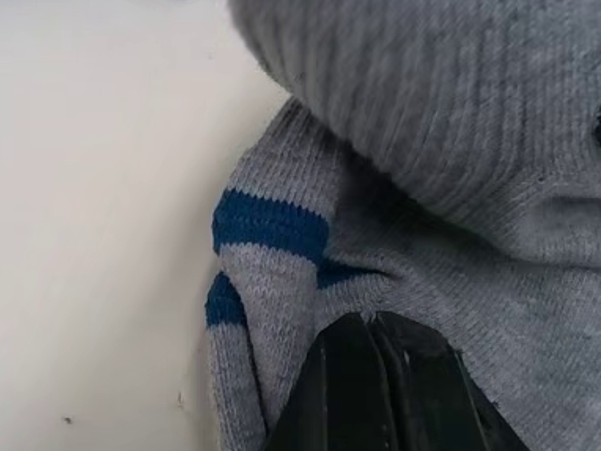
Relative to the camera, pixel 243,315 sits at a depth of 0.09 metres.
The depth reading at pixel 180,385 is 0.11 metres.
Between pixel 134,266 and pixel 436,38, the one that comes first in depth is pixel 436,38.
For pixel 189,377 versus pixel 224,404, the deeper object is pixel 189,377.
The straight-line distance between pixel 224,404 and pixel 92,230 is 0.06 metres.
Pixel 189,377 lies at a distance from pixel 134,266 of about 0.03 metres.
